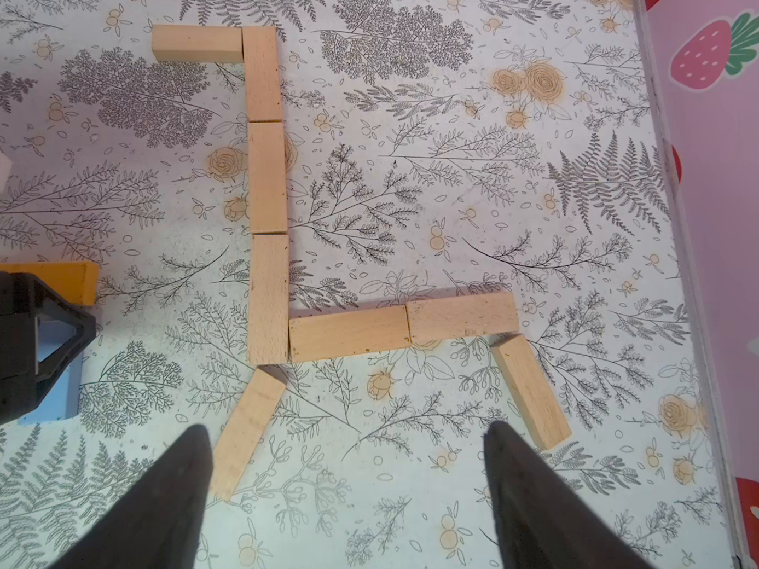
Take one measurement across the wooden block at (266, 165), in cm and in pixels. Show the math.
Physical span ≈ 8.9 cm
Opposite edges: (266, 123), (268, 233)
Span in the image = √((268 - 266)² + (233 - 123)²) = 110 px
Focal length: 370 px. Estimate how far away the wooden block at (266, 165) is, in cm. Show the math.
Depth = focal length × physical span / span in the image = 370 × 8.9 / 110 = 29.9 cm
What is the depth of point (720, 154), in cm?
36.8
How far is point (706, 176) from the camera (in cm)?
37.5
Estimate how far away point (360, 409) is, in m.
0.277
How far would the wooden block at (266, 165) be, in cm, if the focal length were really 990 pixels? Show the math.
Depth = focal length × physical span / span in the image = 990 × 8.9 / 110 = 80.1 cm
